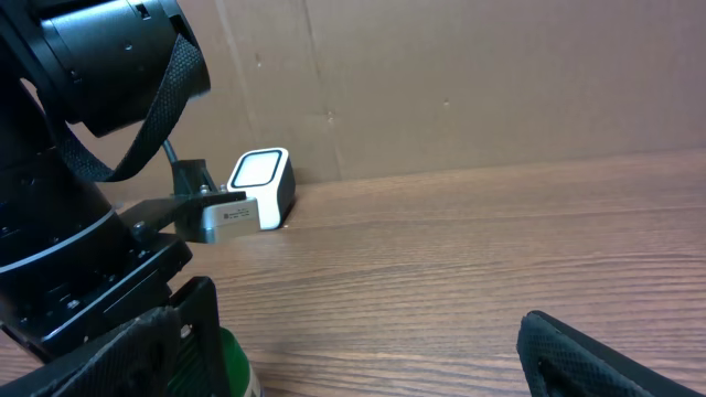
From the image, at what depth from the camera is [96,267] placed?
159 millimetres

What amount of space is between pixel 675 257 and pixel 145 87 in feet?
1.49

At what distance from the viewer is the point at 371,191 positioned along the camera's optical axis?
0.60 meters

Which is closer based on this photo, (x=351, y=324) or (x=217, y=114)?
(x=351, y=324)

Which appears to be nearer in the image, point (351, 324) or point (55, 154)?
point (55, 154)

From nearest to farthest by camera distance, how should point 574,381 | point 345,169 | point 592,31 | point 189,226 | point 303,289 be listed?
point 574,381 → point 189,226 → point 303,289 → point 592,31 → point 345,169

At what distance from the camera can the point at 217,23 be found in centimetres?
58.2

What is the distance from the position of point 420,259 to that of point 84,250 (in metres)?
0.32

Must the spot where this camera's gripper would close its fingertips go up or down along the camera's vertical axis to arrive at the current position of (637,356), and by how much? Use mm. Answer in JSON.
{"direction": "down", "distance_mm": 83}

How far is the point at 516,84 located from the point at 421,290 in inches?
14.18

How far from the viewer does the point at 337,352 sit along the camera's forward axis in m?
0.32

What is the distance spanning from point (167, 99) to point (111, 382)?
0.12m

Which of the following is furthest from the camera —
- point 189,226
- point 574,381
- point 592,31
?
point 592,31

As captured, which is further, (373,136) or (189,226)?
(373,136)

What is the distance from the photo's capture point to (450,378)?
10.70 inches

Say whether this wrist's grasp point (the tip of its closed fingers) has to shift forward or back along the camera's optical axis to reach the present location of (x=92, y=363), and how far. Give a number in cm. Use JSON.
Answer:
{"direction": "back", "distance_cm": 3.0}

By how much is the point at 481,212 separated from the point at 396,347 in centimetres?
24.1

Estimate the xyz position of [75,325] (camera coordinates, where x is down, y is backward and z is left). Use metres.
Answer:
(0.050, -0.137, 0.106)

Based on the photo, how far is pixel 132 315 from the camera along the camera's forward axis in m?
0.15

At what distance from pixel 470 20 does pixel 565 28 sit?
0.13 metres

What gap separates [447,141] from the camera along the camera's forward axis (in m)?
0.59

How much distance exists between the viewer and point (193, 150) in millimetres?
699

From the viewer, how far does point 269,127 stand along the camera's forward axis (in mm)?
644

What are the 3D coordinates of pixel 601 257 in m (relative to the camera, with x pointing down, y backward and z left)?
(0.061, -0.359, -0.255)

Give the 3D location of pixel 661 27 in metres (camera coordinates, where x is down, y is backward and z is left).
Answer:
(-0.224, -0.469, -0.411)

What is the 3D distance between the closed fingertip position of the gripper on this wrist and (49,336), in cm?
11.8

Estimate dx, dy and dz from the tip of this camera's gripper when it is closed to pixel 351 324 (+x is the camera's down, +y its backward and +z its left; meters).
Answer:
(0.087, -0.245, -0.002)
